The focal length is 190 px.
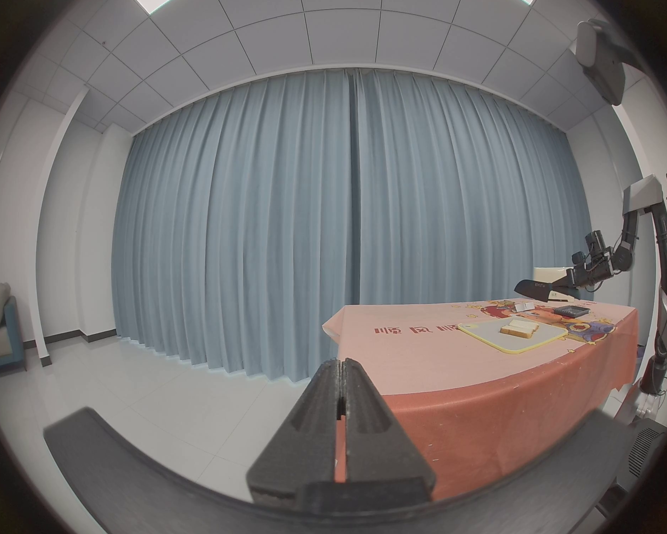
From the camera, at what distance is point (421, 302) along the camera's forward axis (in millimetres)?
1211

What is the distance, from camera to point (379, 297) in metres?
1.225

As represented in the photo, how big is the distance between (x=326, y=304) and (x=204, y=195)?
1.358 metres

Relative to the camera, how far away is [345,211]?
1210 mm

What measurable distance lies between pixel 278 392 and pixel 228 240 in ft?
3.954

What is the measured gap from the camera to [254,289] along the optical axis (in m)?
1.304

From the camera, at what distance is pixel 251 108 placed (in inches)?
51.63

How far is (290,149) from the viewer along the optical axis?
1268mm

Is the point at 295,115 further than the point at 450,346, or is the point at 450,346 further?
the point at 295,115

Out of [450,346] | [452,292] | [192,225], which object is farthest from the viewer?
[192,225]

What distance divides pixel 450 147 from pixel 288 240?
150.2 cm

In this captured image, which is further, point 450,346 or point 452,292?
point 452,292

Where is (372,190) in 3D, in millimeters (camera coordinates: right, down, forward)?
(275, -540, 1239)

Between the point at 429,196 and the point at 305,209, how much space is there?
0.919 metres

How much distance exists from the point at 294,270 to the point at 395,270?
69.2cm

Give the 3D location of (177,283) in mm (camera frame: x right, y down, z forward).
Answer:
(-1373, 141, 1320)

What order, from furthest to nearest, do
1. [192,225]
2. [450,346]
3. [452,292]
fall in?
1. [192,225]
2. [452,292]
3. [450,346]

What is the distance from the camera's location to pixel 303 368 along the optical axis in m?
1.308

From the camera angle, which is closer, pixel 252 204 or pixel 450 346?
pixel 450 346

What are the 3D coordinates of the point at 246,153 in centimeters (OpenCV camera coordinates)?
(-73.5, -96.0, 131.2)

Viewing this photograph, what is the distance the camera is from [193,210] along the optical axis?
1314 millimetres

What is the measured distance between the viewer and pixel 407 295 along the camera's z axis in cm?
124.8

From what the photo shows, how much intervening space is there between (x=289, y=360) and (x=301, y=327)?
0.294 meters
